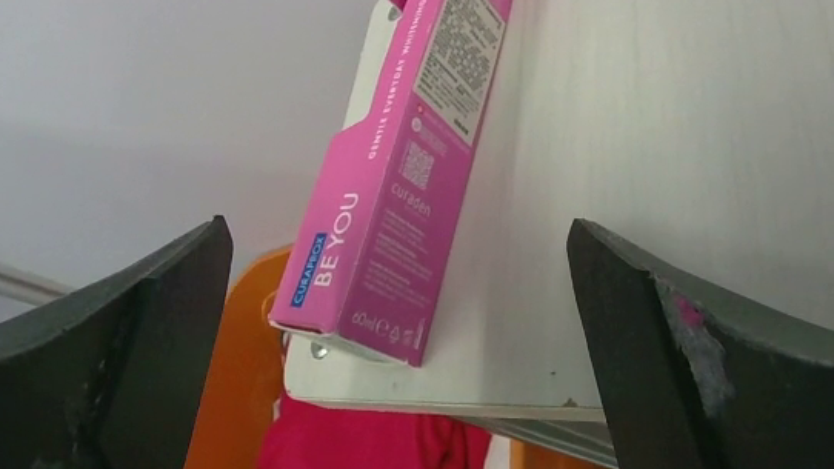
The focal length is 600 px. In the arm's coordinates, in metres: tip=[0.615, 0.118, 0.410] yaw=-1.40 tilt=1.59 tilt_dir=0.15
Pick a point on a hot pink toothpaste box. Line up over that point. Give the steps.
Hot pink toothpaste box: pixel (363, 274)
Where the gripper would land: (488, 292)
Offset right in the picture ≈ -0.017 m
Offset up in the picture ≈ -0.001 m
Picture right, in the arm's axes = (cos(yaw), sin(yaw)) = (cos(-1.40), sin(-1.40)) = (0.170, -0.985)
Picture up, in the arm's axes = (-sin(yaw), cos(yaw)) = (0.985, 0.170)
Move = offset right * picture right + offset up * picture up = -0.017 * (0.170, -0.985) + (-0.001) * (0.985, 0.170) = (-0.004, 0.017) m
Target = tip + move = (0.615, 0.118) + (-0.004, 0.017) = (0.611, 0.135) m
Length of the move = sqrt((-0.004)^2 + 0.017^2) = 0.017 m
Lined up already (within 0.02 m)? 0.017 < 0.02, so yes
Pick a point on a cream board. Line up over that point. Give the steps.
Cream board: pixel (697, 88)
Where the gripper would land: (488, 292)
Offset right in the picture ≈ 0.073 m
Offset up in the picture ≈ 0.033 m
Picture right, in the arm's axes = (cos(yaw), sin(yaw)) = (cos(-1.40), sin(-1.40)) = (0.170, -0.985)
Picture up, in the arm's axes = (-sin(yaw), cos(yaw)) = (0.985, 0.170)
Move = offset right * picture right + offset up * picture up = 0.073 * (0.170, -0.985) + 0.033 * (0.985, 0.170) = (0.045, -0.066) m
Target = tip + move = (0.615, 0.118) + (0.045, -0.066) = (0.660, 0.052) m
Length of the move = sqrt(0.045^2 + (-0.066)^2) = 0.080 m
Lined up already (within 0.02 m)? 0.080 >= 0.02, so no
